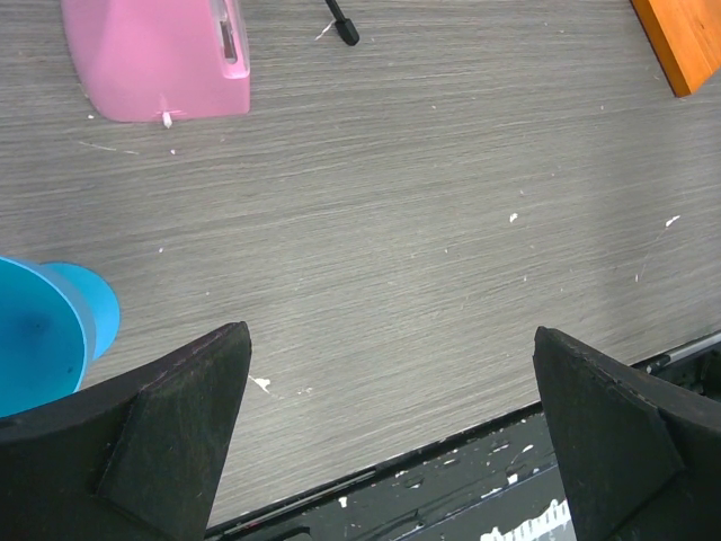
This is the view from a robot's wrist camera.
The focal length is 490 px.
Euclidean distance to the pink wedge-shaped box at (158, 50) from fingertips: 22.1 centimetres
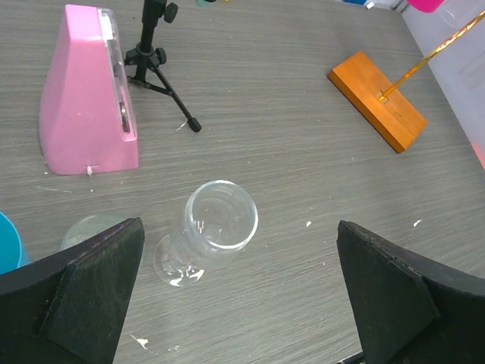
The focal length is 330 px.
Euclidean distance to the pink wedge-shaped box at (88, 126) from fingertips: 26.4 centimetres
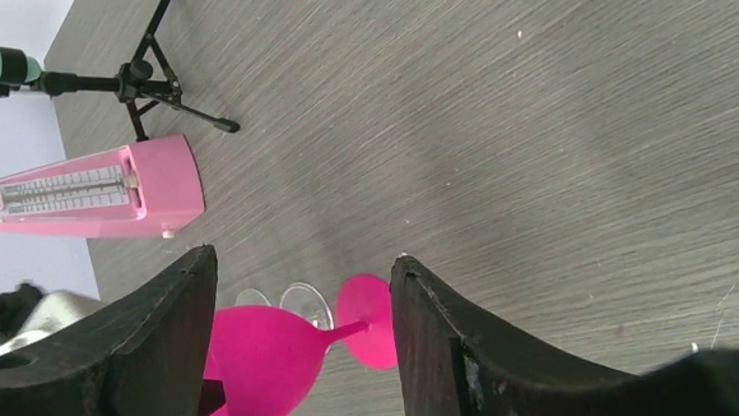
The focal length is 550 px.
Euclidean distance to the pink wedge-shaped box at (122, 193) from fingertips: 44.8 centimetres
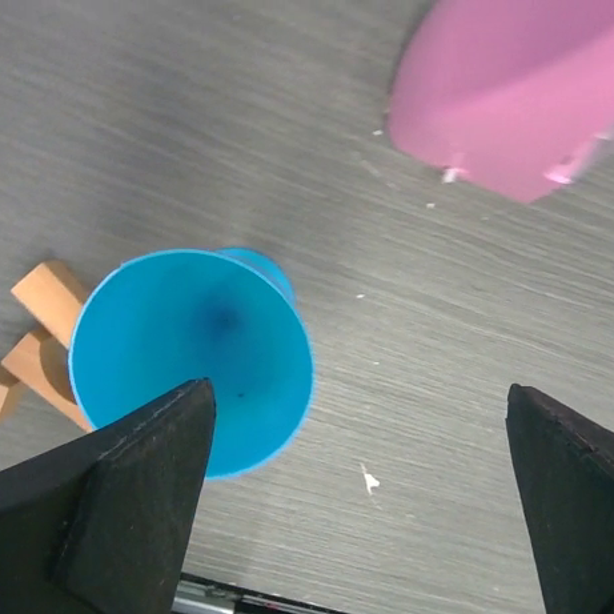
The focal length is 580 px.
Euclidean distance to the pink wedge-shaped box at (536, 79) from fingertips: 14.4 centimetres
